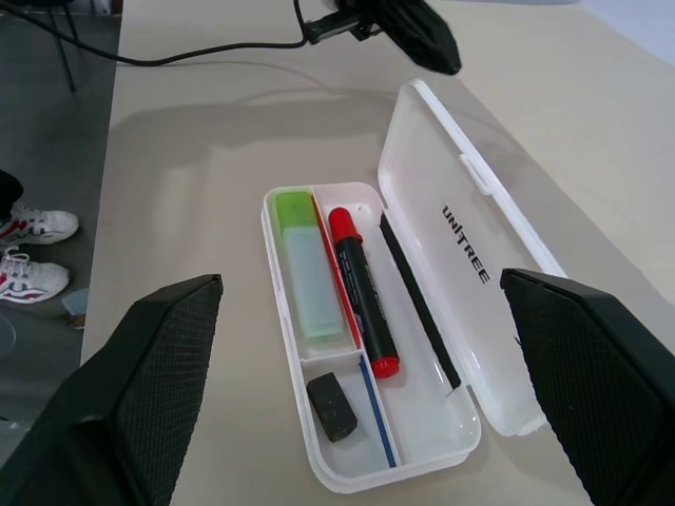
what length is the small black block at 330,405
=> 3.3 centimetres
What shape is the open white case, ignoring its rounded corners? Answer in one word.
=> Rectangular
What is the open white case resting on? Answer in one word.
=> Table
Pick the nearer of the item at 307,264 and the small black block at 330,405.
=> the small black block
Can the hand, opened 4 centimetres, get around the small black block at 330,405? Return a boolean.
=> true
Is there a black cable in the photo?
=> Yes, a black cable runs across the top of the photo.
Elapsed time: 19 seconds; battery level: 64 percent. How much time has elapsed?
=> 19 seconds
